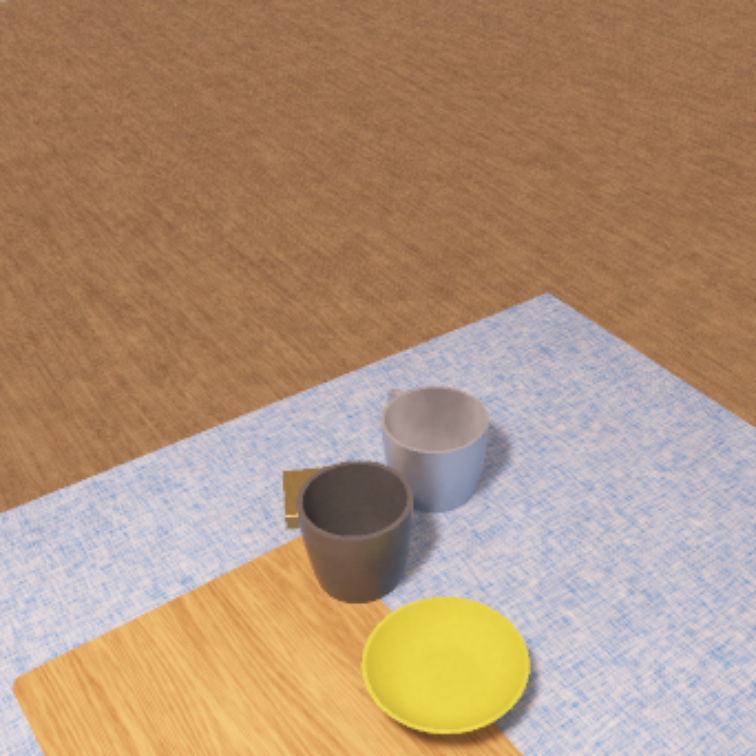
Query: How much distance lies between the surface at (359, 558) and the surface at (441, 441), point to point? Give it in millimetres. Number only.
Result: 208
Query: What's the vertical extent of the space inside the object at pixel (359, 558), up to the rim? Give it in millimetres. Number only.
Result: 74
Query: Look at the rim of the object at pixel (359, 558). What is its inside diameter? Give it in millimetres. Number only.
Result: 84
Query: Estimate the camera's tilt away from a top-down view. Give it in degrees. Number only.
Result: 54
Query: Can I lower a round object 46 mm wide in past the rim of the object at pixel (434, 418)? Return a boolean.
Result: true
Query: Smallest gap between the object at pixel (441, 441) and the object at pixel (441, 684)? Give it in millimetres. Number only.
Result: 117
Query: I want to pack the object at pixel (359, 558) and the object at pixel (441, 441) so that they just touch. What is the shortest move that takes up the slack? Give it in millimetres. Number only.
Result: 32
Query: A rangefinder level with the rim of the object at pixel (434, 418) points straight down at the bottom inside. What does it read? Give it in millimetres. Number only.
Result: 75
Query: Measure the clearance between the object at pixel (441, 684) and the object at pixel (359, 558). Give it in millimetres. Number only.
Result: 31
